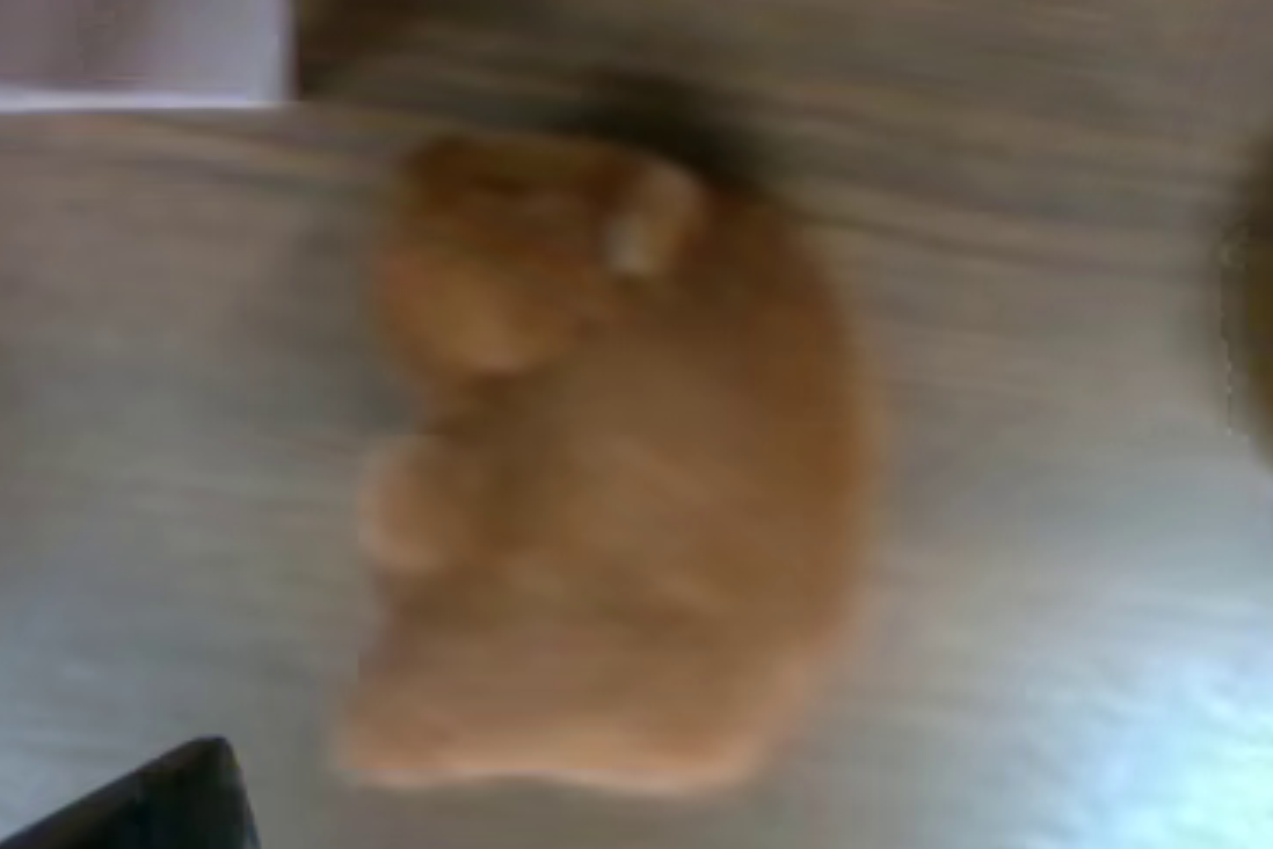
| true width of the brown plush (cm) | 8.0 |
